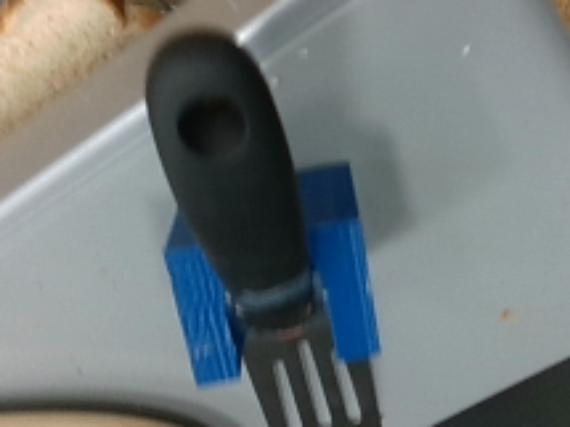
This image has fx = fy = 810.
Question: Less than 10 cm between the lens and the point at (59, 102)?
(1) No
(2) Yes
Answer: 1

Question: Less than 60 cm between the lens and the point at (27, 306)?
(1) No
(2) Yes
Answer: 2

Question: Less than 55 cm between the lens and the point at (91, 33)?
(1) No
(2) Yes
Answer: 2

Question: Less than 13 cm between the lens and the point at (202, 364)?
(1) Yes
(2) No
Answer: 2

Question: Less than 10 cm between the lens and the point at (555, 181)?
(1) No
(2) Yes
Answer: 1

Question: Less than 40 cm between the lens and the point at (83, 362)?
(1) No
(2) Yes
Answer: 2

